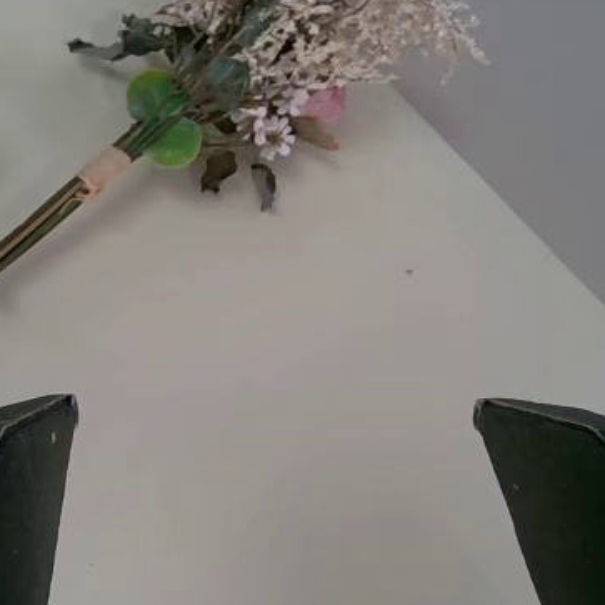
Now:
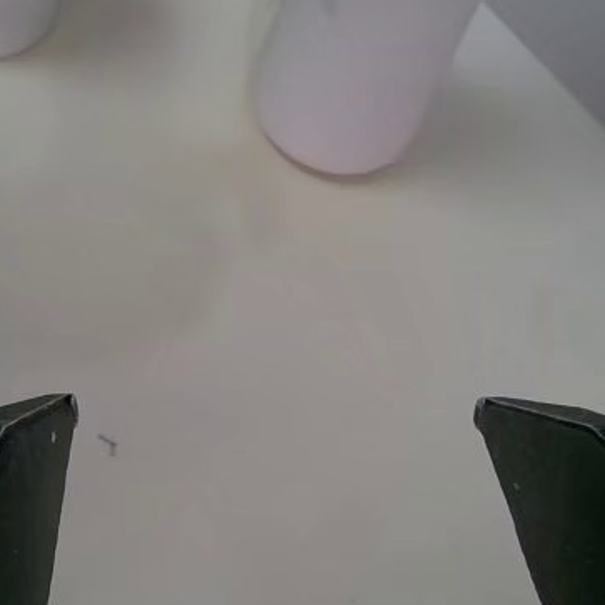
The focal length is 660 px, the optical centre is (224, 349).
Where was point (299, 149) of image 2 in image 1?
out of view
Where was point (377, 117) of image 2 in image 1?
out of view
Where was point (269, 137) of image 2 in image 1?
out of view
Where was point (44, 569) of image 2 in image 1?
on the gripper
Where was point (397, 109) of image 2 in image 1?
out of view
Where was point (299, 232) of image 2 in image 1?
out of view
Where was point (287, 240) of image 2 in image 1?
out of view
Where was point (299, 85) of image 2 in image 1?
out of view
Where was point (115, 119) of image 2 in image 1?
out of view
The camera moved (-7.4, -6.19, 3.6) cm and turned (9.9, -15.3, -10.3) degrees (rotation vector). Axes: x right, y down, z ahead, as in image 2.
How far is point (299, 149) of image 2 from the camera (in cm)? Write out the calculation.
Same point in image 1: out of view, so can't triangulate
Depth ≈ 30.2 cm
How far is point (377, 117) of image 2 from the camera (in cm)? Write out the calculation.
Same point in image 1: out of view, so can't triangulate
Depth ≈ 28.2 cm
